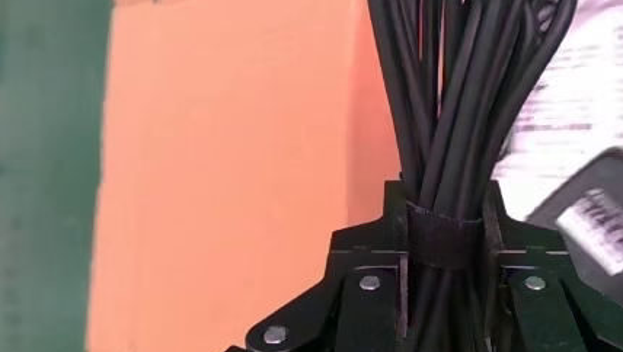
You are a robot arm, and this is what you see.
Q1. the depth at point 456,89? Give it in centimetres.
A1. 13.6

Q2. Out of point 421,124 and point 345,278, which is closer in?
A2. point 345,278

Q3. Which one is closer to the lens, point 534,349 or point 331,307, in this image?
A3. point 534,349

